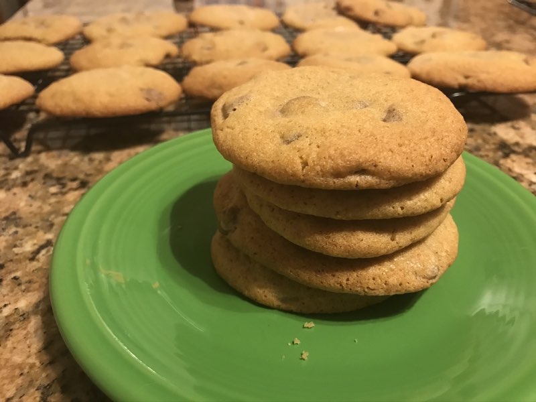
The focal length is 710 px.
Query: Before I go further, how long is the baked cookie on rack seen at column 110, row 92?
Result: ~72 millimeters
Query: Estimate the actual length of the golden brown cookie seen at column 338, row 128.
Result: ~80 millimeters
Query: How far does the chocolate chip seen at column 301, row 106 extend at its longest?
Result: ~14 millimeters
